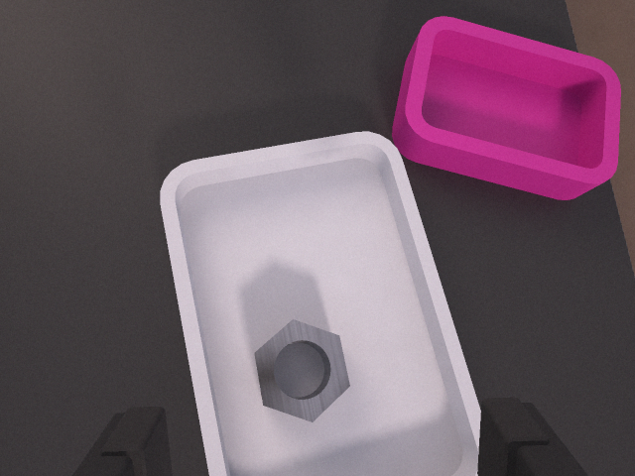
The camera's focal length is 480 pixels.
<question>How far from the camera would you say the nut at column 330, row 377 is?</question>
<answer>176 millimetres</answer>
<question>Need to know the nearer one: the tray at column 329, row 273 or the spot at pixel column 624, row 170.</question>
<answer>the tray at column 329, row 273</answer>
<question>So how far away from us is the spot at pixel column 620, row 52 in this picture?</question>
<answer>688 millimetres</answer>
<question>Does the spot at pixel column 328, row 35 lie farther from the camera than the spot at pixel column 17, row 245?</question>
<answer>yes</answer>
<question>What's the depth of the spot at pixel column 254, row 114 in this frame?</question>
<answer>222 millimetres</answer>
